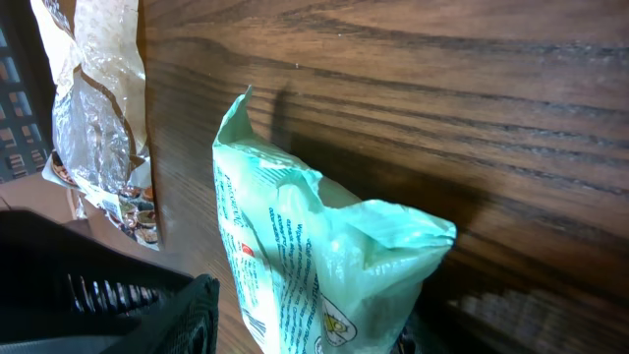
**Vertical offset of the teal packet at (335, 255) w.r.t. gripper axis, end-effector frame. Roughly is fine.**
Up by 1 inch

**Range to the teal packet at (335, 255)? Roughly is fine.**
3 inches

